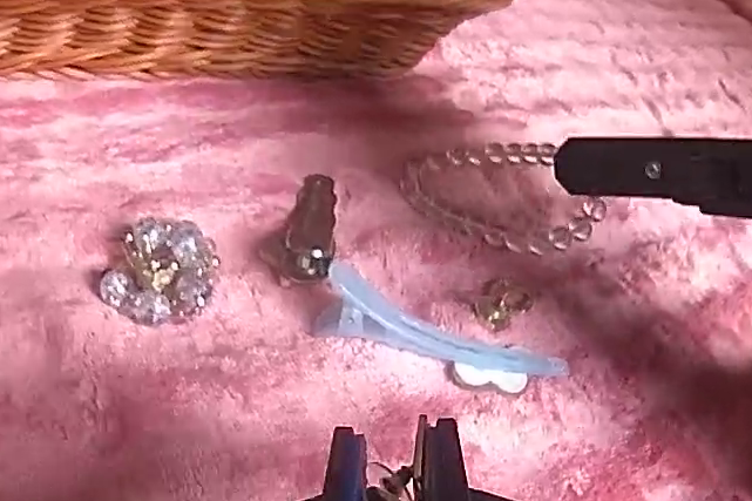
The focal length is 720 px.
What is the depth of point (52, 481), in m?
0.14
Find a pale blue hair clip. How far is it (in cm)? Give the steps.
Position in the image: (363, 316)
Edges: (338, 301), (556, 376)
Size in pixels = √((556 - 338)² + (376 - 301)²) = 231 px
Actual size ≈ 6.9 cm
Depth = focal length · actual size / size in pixels = 720 · 6.9 / 231 = 21.5 cm
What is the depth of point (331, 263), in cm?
21.7
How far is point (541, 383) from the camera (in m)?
0.21
